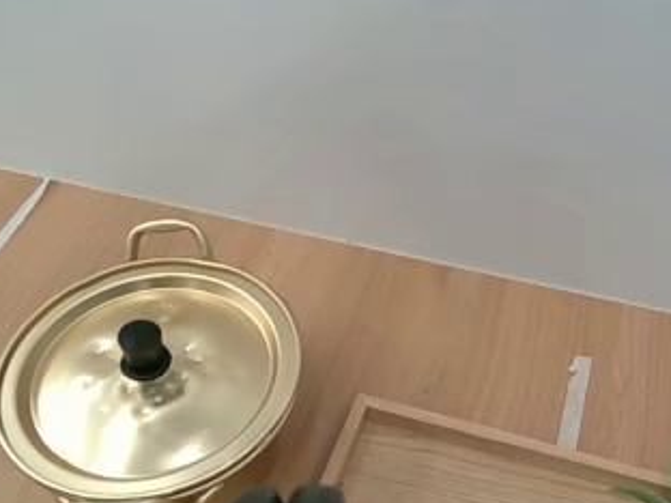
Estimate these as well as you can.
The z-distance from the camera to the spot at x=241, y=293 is 50 centimetres.
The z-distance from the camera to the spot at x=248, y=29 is 53 centimetres.
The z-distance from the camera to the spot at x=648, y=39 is 45 centimetres.
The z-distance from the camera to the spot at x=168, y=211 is 67 centimetres.
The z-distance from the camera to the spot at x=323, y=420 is 53 centimetres.
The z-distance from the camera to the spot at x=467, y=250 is 60 centimetres.
